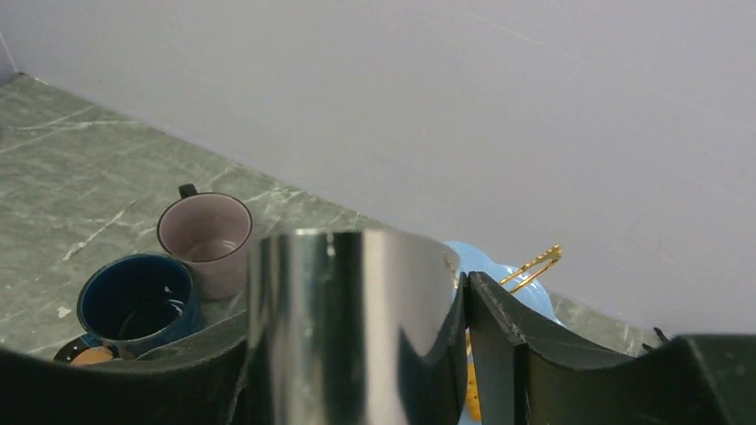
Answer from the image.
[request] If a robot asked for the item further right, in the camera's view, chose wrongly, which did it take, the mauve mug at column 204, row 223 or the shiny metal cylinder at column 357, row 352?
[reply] the mauve mug
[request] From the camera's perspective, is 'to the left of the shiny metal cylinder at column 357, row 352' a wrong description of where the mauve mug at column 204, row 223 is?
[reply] no
